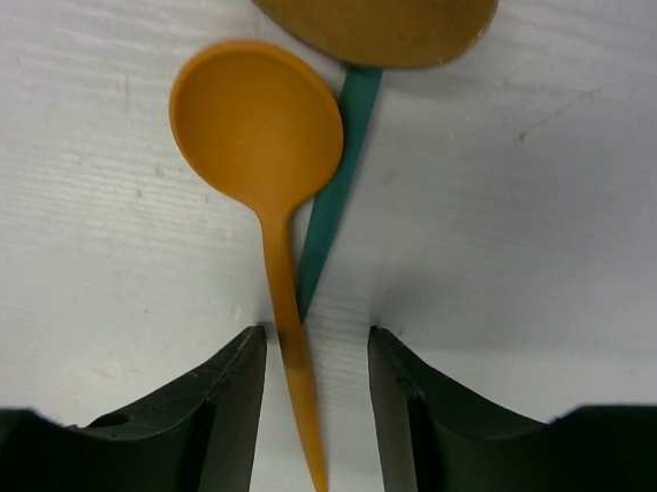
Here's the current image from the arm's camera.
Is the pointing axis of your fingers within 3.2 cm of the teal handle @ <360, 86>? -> no
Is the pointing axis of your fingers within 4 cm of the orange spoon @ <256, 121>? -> no
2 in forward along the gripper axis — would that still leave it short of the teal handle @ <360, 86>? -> no
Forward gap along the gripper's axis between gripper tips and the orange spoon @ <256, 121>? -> 2 cm
